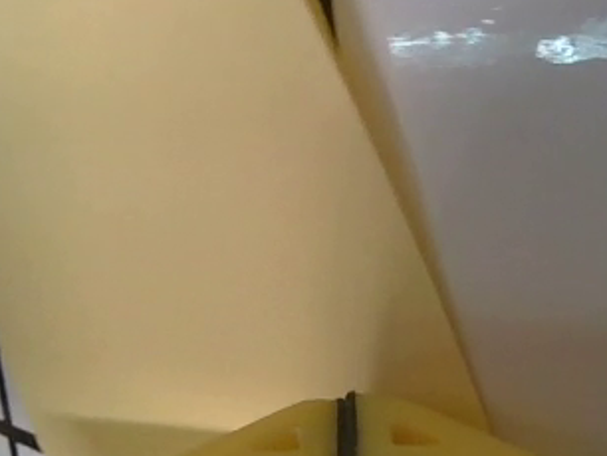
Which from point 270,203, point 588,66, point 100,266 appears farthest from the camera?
point 100,266

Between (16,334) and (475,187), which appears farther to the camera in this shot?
(16,334)

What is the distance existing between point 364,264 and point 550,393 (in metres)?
0.026

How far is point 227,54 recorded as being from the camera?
10.2cm

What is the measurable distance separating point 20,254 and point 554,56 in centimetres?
11.1

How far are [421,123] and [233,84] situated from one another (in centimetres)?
2.7

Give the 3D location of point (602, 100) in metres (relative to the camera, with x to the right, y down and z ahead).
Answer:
(0.029, -0.012, 0.075)

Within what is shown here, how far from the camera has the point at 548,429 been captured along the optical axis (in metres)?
0.089

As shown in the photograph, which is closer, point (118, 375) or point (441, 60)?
point (441, 60)

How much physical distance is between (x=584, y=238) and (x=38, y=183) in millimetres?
98

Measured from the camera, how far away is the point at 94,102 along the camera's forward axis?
0.404ft

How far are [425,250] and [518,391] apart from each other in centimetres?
1.9

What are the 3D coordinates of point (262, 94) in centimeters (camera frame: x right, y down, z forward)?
(-0.5, -1.7, 10.0)

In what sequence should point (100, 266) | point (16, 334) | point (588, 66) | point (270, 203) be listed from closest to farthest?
point (588, 66), point (270, 203), point (100, 266), point (16, 334)

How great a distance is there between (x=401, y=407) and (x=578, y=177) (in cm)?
3.1

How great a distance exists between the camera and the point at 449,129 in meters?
0.087

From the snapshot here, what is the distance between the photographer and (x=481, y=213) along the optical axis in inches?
3.42

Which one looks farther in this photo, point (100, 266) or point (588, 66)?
point (100, 266)

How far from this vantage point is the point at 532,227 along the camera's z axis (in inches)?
3.28

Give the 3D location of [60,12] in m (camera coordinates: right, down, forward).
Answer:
(-0.039, -0.034, 0.123)

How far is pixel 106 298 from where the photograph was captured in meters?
0.135

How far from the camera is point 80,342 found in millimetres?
144

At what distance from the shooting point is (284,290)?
0.350ft
